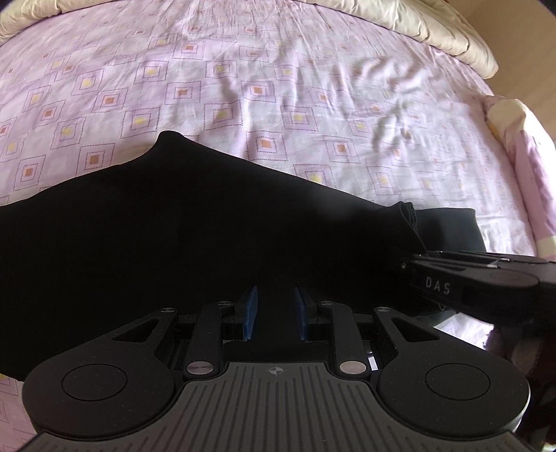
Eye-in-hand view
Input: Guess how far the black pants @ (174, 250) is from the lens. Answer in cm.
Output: 17.9 cm
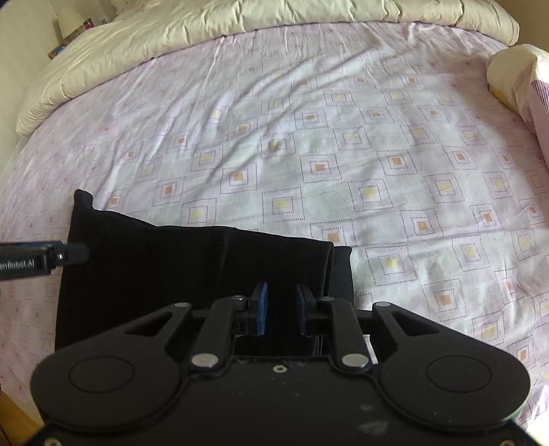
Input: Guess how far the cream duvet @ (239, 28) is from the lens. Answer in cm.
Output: 45.6 cm
